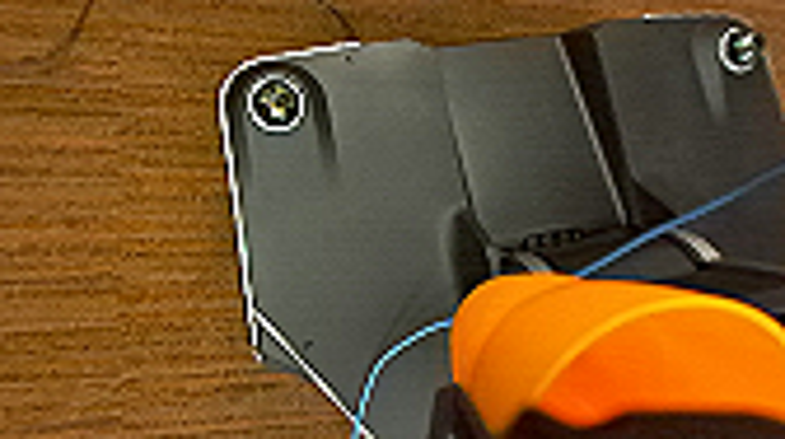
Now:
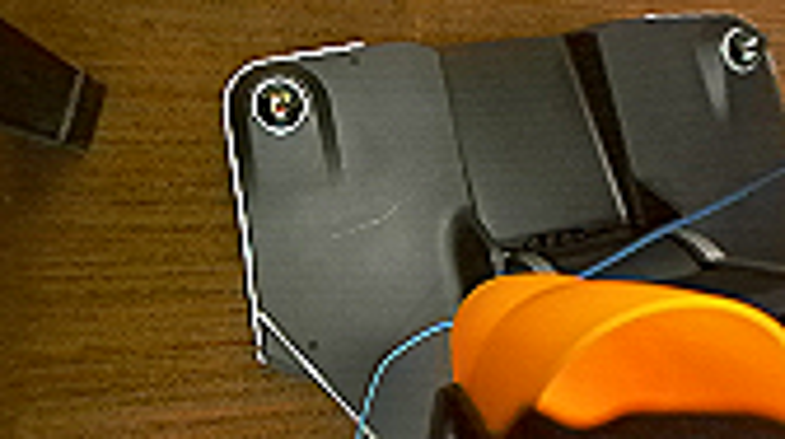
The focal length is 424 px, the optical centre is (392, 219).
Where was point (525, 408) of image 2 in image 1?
on the gripper
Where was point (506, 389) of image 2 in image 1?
on the gripper
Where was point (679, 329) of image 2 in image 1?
on the gripper
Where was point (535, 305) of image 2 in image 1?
on the gripper
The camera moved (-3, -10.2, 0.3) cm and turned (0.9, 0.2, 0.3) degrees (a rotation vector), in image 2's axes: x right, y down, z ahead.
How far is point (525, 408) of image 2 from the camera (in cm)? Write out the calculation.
In image 1: it moves with the camera, so can't triangulate
Depth by eye ≈ 10.5 cm
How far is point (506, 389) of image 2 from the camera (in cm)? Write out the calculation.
In image 1: it moves with the camera, so can't triangulate
Depth by eye ≈ 11.4 cm
